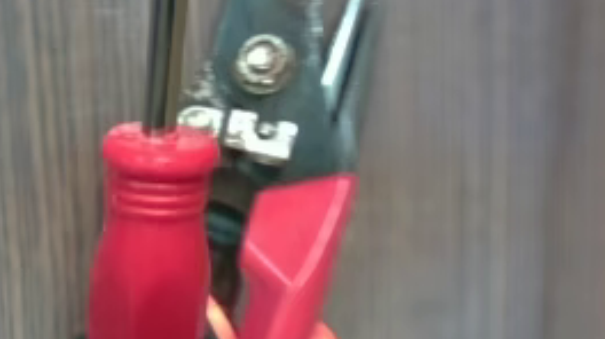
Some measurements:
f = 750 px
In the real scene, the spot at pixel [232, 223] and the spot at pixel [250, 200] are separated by 6 millimetres, point to point.
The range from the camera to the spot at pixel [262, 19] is 164 millimetres.
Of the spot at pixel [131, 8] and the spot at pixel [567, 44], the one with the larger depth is the spot at pixel [567, 44].
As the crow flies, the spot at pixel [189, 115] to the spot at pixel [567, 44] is 99 millimetres.
